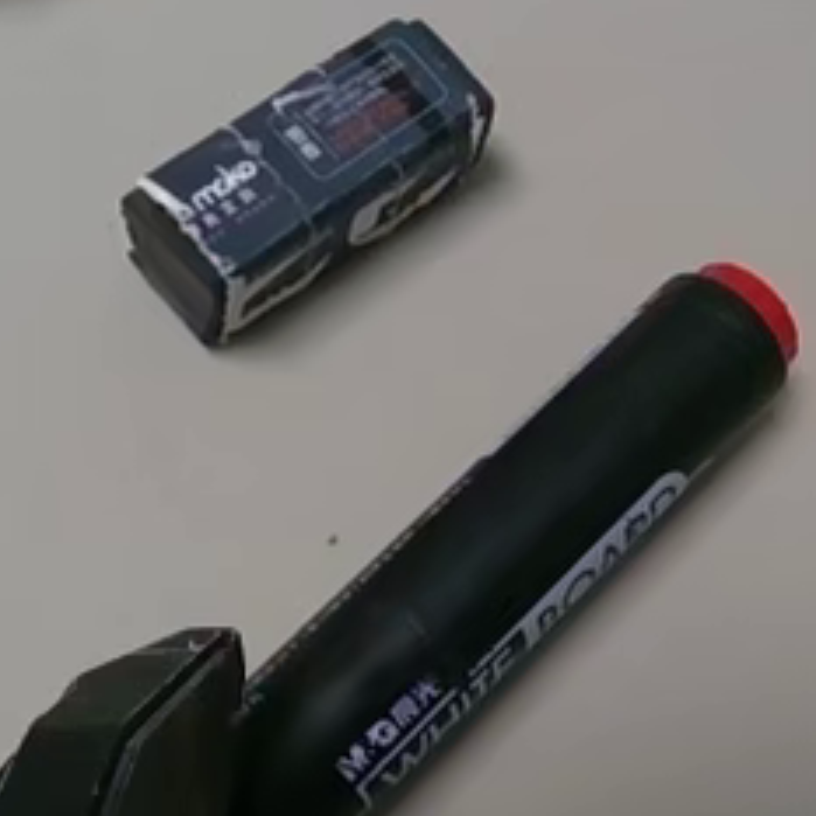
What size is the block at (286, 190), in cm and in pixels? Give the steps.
Actual size ≈ 4.5 cm
Opposite edges: (150, 282), (467, 68)
Size in the image = sqrt((467 - 150)^2 + (282 - 68)^2) = 382 px
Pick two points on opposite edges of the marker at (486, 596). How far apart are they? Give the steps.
Actual size ≈ 1.9 cm
Opposite edges: (417, 522), (537, 650)
Size in the image = sqrt((537 - 417)^2 + (650 - 522)^2) = 175 px
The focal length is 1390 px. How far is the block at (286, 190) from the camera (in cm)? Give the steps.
Depth = focal length * actual size / size in the image = 1390 * 4.5 / 382 = 16.4 cm
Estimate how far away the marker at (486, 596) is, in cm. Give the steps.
Depth = focal length * actual size / size in the image = 1390 * 1.9 / 175 = 15.1 cm
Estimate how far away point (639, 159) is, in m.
0.173
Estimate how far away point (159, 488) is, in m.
0.150
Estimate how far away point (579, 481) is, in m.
0.148
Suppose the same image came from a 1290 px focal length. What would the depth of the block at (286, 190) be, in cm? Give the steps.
Depth = focal length * actual size / size in the image = 1290 * 4.5 / 382 = 15.2 cm
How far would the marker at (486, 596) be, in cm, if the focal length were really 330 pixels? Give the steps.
Depth = focal length * actual size / size in the image = 330 * 1.9 / 175 = 3.6 cm
